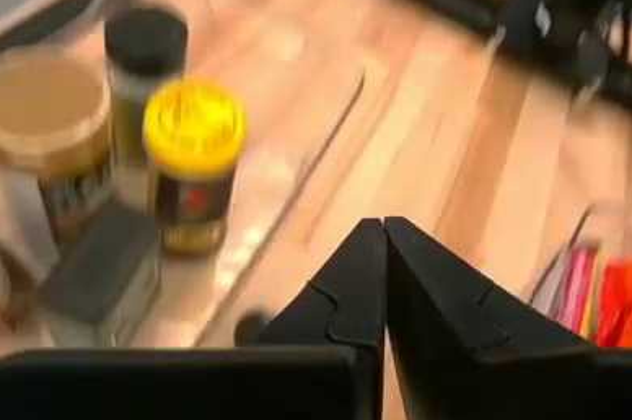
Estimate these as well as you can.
Can I get the width of the yellow-lidded jar at 194,127? Reply in plain English.
Answer:
I'd put it at 3.9 cm.
Distance of the tan-lidded jar at 38,95 relative to the yellow-lidded jar at 194,127? Reply in plain English.
Answer:
About 7.0 cm, straight-line.
